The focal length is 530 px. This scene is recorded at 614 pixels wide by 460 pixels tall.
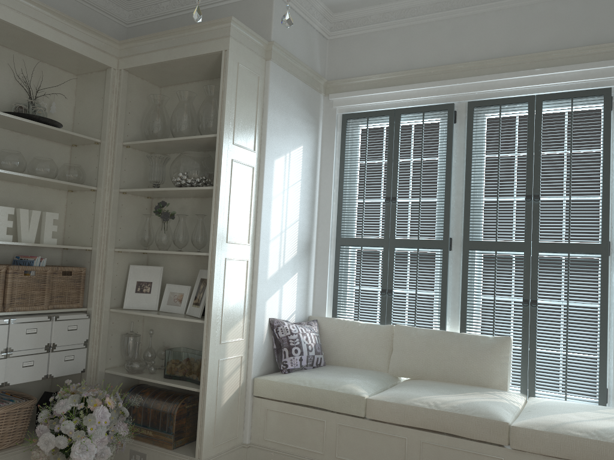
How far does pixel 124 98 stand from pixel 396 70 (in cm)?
197

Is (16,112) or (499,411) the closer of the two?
(499,411)

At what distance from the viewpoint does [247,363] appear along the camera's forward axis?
3.43 meters

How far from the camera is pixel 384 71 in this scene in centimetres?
402

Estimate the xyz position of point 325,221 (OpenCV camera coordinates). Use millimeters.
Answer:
(143, -68, 4153)

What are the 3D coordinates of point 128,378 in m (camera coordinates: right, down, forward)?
(-1.27, 1.06, 3.77)

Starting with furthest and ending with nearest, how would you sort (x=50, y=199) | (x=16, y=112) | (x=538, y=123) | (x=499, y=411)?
(x=50, y=199), (x=538, y=123), (x=16, y=112), (x=499, y=411)

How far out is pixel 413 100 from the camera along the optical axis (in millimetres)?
3893

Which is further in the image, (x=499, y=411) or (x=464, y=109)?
(x=464, y=109)

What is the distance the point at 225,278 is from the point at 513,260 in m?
1.85

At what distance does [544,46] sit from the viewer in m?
3.49

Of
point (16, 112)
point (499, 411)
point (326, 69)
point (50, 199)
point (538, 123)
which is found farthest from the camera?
point (326, 69)

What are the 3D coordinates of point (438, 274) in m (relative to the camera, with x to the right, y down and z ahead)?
(0.93, 0.31, 3.77)

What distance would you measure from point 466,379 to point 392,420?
0.68m

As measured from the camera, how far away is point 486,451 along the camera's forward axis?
273 centimetres

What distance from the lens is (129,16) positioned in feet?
13.8

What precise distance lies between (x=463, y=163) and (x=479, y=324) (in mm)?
1114

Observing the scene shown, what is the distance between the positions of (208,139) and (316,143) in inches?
41.3

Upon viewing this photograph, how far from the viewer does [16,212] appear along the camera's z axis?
3.25 metres

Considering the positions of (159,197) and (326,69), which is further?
(326,69)

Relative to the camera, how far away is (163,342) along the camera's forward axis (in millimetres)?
3707

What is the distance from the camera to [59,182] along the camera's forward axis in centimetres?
336

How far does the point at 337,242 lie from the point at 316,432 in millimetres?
1426
